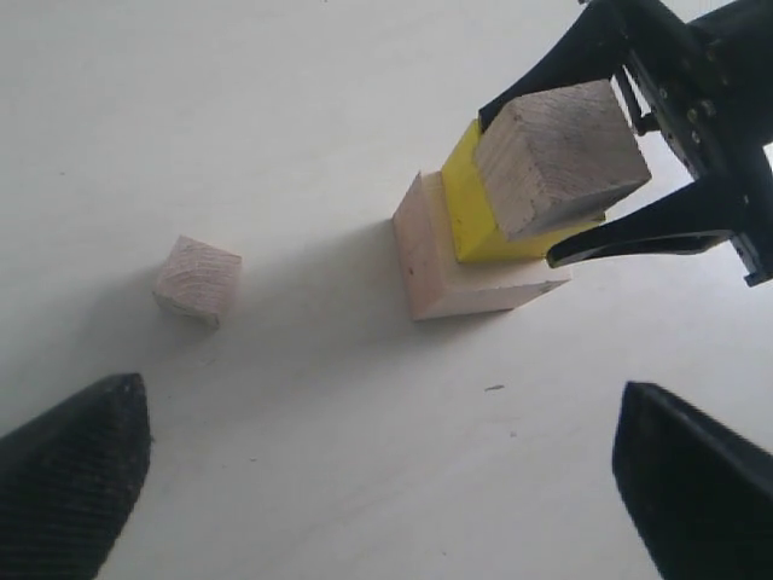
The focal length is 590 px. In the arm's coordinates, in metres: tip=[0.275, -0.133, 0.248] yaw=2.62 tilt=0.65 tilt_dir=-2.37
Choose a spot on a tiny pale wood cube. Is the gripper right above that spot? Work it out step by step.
Tiny pale wood cube: at (197, 280)
Spot straight below the gripper: (297, 423)
Gap right in the image ≈ -0.064 m
Gap up in the image ≈ 0.080 m
Image right, in the arm's axes = (cos(yaw), sin(yaw)) = (cos(2.62), sin(2.62)) = (-0.867, 0.498)
Image up, in the arm's axes = (-sin(yaw), cos(yaw)) = (-0.498, -0.867)
Move = gap right × image right + gap up × image up = -0.064 × (-0.867, 0.498) + 0.080 × (-0.498, -0.867) = (0.016, -0.101) m
Target = tip + move = (0.275, -0.133) + (0.016, -0.101) = (0.291, -0.234) m
Distance to move = √(0.016² + (-0.101)²) = 0.102 m
Lined up (within 0.02 m)? 0.102 ≥ 0.02, so no
